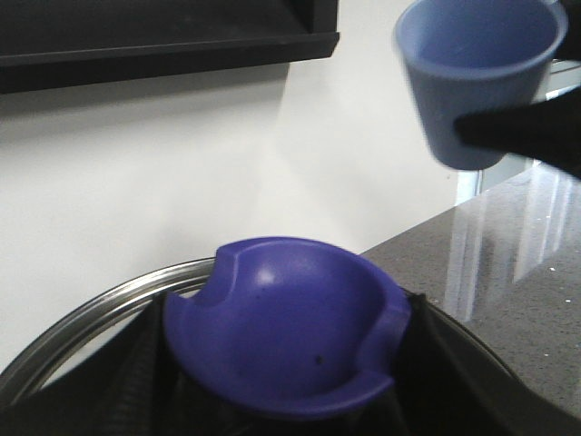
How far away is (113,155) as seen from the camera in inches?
15.57

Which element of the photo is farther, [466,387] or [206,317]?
[206,317]

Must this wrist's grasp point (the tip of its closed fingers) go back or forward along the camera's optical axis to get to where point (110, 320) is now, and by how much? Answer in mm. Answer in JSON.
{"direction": "forward", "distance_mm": 57}

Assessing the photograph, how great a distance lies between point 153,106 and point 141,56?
0.289ft

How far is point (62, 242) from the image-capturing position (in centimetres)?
38.8

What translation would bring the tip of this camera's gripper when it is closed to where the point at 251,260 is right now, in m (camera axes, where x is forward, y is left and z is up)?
(0.009, 0.011, 0.016)

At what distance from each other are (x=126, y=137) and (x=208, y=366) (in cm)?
34.3

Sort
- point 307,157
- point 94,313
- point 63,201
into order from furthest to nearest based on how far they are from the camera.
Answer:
point 307,157, point 63,201, point 94,313

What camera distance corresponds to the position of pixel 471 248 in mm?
696

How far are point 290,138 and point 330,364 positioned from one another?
434 mm

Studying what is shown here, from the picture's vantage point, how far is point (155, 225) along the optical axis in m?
0.442

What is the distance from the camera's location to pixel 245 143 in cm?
48.5

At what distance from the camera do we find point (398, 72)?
619 millimetres

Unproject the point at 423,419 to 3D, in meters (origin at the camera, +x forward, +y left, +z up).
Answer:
(0.093, -0.027, -0.045)

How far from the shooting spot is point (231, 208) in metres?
0.497

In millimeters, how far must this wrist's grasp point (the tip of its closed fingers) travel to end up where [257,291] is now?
13

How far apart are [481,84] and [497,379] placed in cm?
19.0

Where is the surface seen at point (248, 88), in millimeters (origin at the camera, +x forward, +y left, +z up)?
(468, 45, 116)

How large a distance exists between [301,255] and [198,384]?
0.049 metres

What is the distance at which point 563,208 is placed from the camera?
81.3 cm

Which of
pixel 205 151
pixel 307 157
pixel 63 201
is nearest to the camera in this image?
pixel 63 201

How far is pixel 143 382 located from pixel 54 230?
34.1cm

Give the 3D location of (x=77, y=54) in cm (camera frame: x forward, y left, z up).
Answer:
(29.8, 14.1, 9.6)

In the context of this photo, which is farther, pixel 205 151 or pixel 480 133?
pixel 205 151

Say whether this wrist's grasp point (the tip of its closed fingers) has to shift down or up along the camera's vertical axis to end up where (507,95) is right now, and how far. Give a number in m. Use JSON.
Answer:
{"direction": "up", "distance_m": 0.087}

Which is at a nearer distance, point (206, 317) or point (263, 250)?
point (206, 317)

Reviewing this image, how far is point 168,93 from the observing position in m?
0.413
